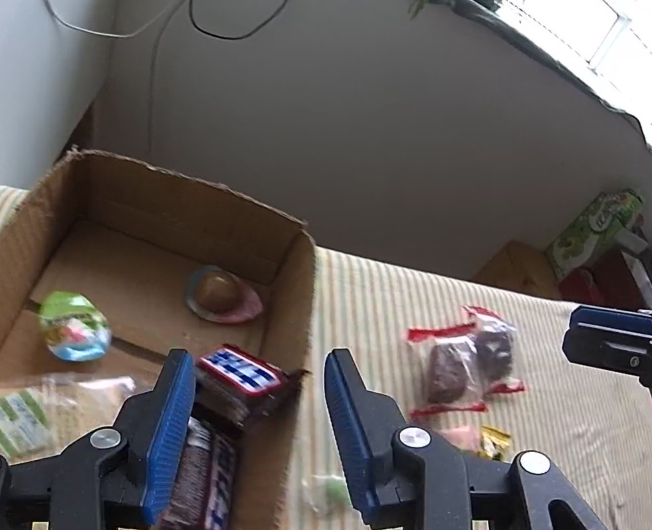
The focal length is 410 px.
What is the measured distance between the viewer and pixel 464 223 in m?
0.915

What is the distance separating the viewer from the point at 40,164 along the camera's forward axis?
37.6cm

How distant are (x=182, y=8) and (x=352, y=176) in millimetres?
431

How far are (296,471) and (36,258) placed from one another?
0.675 feet

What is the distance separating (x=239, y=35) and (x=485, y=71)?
15.93 inches

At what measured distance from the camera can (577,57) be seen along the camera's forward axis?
1309mm

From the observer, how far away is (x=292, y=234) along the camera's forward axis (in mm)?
258

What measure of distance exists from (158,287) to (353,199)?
0.612 metres

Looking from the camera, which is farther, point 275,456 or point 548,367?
point 548,367

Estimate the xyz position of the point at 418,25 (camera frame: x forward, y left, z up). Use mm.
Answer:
(538, -154, 356)

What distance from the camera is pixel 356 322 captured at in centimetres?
30.8

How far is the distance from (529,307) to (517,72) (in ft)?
1.419

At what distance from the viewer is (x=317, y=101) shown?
635 millimetres

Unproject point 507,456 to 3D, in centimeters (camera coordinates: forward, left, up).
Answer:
(29.3, -15.7, -15.7)

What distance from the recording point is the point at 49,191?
202 mm

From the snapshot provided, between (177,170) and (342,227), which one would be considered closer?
(177,170)

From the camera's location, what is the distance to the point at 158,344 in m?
0.228

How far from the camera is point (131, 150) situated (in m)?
0.669

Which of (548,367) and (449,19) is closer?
(548,367)

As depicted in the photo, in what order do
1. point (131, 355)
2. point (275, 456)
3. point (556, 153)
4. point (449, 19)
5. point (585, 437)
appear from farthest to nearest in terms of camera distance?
point (556, 153)
point (449, 19)
point (585, 437)
point (131, 355)
point (275, 456)

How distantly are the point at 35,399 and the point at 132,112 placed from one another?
1.954 ft

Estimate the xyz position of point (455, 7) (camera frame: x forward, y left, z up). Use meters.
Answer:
(0.513, -0.212, 0.381)

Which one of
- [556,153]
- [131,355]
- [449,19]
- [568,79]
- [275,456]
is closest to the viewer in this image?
[275,456]
